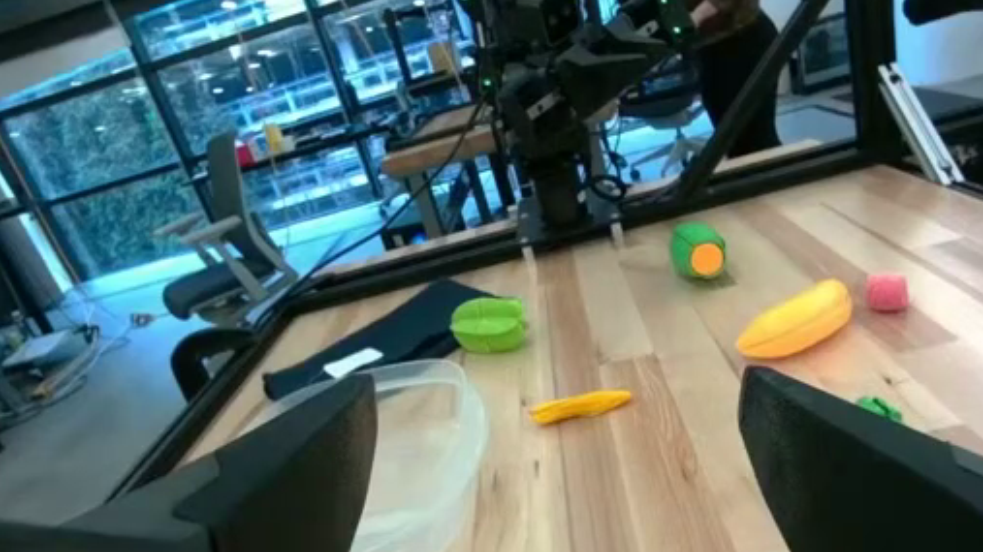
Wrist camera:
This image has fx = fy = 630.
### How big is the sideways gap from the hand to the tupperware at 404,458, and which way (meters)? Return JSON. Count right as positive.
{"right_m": -0.075}

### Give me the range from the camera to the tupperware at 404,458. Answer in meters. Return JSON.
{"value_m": 0.431}

